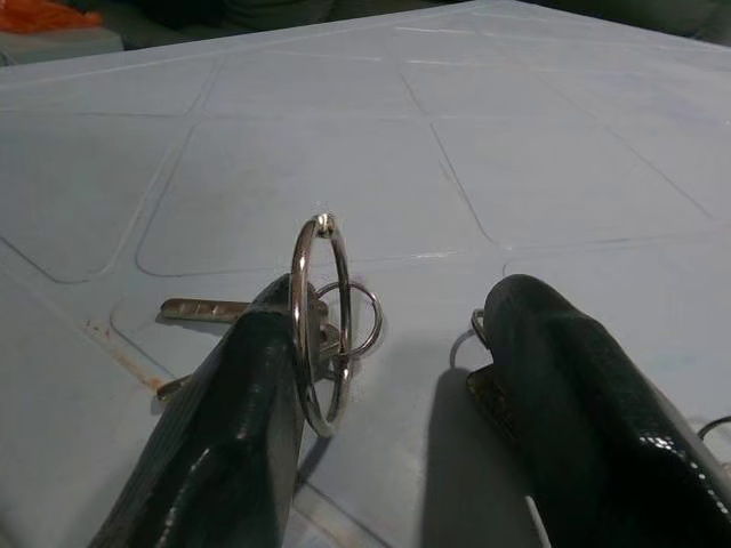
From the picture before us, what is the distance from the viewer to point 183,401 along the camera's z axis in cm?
6.8

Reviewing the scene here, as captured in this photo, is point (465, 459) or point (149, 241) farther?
point (149, 241)

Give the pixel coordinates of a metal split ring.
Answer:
[322, 325]

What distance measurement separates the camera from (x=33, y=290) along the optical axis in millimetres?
113

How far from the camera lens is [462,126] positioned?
0.750 ft

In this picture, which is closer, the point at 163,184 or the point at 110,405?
the point at 110,405

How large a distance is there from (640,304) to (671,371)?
2.5 centimetres

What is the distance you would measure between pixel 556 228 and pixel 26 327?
158 mm

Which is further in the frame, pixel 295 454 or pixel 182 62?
pixel 182 62

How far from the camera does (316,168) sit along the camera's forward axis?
176mm

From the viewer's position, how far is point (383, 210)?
0.159 m

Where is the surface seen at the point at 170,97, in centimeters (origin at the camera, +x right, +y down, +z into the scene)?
(-8.8, -7.8, 21.2)

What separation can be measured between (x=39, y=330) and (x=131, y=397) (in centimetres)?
3.0

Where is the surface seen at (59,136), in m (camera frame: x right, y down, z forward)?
(-0.113, -0.049, 0.172)

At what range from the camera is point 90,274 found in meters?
0.119

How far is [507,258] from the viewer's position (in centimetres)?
14.6

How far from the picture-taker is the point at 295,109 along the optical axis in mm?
220

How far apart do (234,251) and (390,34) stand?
29.7 cm
